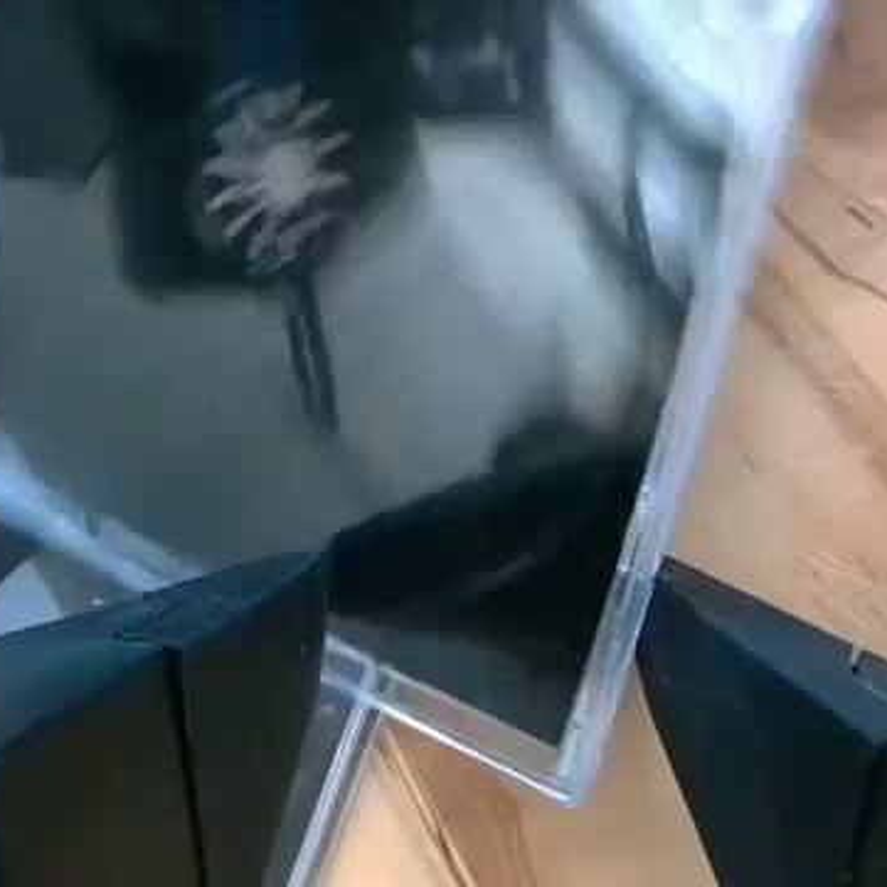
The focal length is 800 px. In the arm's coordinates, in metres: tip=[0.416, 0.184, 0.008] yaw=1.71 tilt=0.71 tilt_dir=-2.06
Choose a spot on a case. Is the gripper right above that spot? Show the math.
Case: at (348, 422)
Going straight down, the gripper lands at: (517, 576)
Gap right in the picture ≈ -0.028 m
Gap up in the picture ≈ 0.023 m
Picture right, in the arm's axes = (cos(yaw), sin(yaw)) = (cos(1.71), sin(1.71)) = (-0.139, 0.990)
Picture up, in the arm's axes = (-sin(yaw), cos(yaw)) = (-0.990, -0.139)
Move = gap right × picture right + gap up × picture up = -0.028 × (-0.139, 0.990) + 0.023 × (-0.990, -0.139) = (-0.019, -0.031) m
Goal = tip + move = (0.416, 0.184) + (-0.019, -0.031) = (0.397, 0.153) m
Length of the move = √((-0.019)² + (-0.031)²) = 0.036 m
Lined up (within 0.02 m)? 0.036 ≥ 0.02, so no
